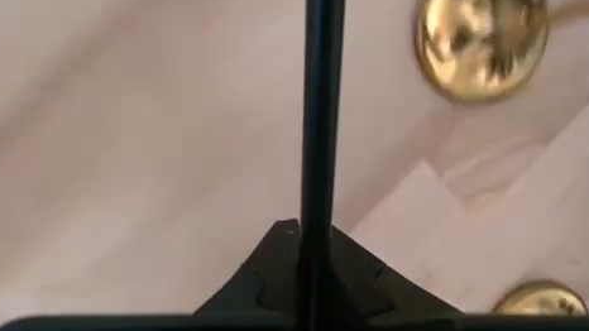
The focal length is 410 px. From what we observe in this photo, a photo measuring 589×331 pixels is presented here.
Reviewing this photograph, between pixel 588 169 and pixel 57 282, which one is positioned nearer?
pixel 57 282

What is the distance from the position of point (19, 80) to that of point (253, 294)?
13.6 centimetres

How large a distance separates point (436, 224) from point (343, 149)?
64 mm

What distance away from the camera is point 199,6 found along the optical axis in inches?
6.20

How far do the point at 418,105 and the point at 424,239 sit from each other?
0.217ft

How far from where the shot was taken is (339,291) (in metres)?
0.072

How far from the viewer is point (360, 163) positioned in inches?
7.45

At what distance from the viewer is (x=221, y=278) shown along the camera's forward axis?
7.16 inches

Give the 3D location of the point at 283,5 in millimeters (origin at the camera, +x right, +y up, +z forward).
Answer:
(-5, 65, 166)

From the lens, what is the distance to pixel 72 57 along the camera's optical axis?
5.84 inches

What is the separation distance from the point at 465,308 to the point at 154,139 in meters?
0.181

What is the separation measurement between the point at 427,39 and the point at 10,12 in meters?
0.167

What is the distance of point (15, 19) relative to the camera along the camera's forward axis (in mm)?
141

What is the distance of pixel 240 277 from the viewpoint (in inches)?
2.76

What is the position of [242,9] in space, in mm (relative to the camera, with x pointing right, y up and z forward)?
(-21, 62, 162)

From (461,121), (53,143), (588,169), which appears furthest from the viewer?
(588,169)

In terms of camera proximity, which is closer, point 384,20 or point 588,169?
point 384,20

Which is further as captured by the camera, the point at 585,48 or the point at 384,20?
the point at 585,48

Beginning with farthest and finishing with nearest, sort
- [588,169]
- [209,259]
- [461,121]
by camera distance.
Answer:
[588,169]
[461,121]
[209,259]

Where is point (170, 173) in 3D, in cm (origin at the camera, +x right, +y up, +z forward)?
(-5.2, -0.3, 16.7)

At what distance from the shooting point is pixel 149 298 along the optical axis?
6.88 inches

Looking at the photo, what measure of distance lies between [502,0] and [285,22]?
100 millimetres

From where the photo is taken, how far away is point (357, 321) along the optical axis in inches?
2.51
